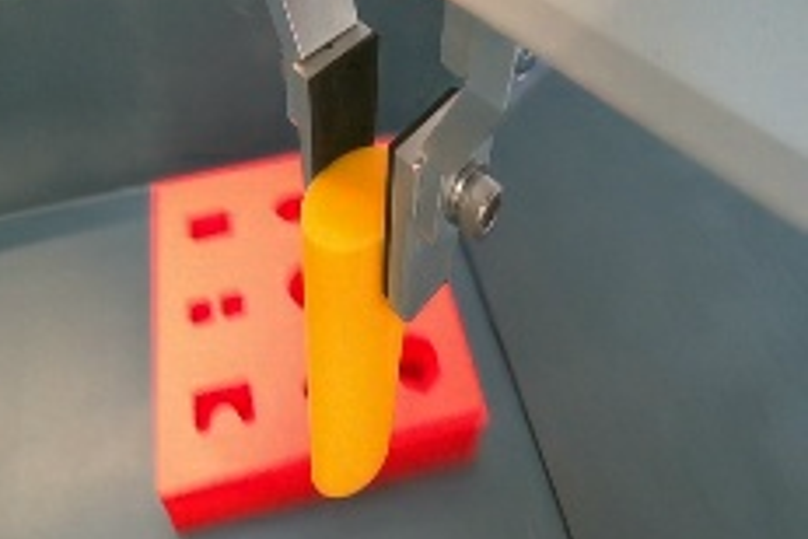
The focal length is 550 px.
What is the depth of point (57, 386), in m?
0.448
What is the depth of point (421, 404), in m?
0.389
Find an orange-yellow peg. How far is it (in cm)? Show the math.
Location: (351, 334)
Edge pixels: (347, 156), (358, 488)
Span in pixels = sqrt((358 - 347)**2 + (488 - 156)**2) = 332 px
True span ~ 10.3 cm
Depth = focal length * true span / span in pixels = 550 * 10.3 / 332 = 17.1 cm
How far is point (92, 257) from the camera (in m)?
0.510
